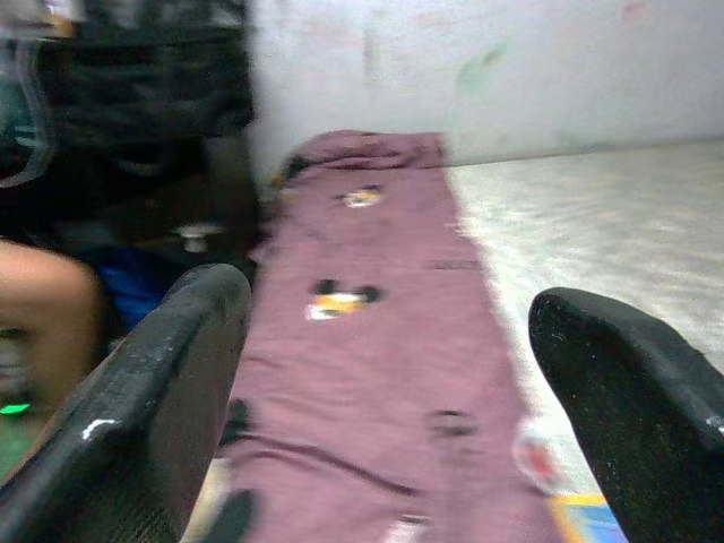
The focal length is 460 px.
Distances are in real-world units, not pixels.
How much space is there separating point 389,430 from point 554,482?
18.3 cm

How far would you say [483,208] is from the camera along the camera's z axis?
3.691ft

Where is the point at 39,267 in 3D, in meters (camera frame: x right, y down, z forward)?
(-0.541, -0.003, 0.762)

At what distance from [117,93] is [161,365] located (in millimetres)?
1063

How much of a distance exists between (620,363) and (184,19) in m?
1.405

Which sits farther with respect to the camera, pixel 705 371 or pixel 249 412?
pixel 249 412

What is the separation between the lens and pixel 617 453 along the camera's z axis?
7.3 centimetres

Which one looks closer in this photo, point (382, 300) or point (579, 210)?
point (382, 300)

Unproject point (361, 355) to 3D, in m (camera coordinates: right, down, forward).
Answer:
(-0.004, 0.126, 0.670)

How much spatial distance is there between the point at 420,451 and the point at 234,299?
0.462 metres

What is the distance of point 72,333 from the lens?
0.828m

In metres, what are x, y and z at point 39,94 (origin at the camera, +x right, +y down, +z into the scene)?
(-0.660, -0.355, 0.932)

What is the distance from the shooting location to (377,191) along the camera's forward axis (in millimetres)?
1202

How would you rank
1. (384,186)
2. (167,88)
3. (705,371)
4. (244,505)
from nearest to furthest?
(705,371) → (244,505) → (167,88) → (384,186)

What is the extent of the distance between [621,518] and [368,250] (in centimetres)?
86.9

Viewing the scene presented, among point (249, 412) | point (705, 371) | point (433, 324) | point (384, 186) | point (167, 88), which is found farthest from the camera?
point (384, 186)

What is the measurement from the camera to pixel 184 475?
0.070m

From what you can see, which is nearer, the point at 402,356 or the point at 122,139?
the point at 402,356

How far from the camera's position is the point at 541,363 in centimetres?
10.0

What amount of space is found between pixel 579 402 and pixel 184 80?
3.390ft

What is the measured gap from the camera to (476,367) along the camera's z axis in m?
0.612

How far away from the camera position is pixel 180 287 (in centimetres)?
8.6

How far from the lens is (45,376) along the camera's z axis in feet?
2.794
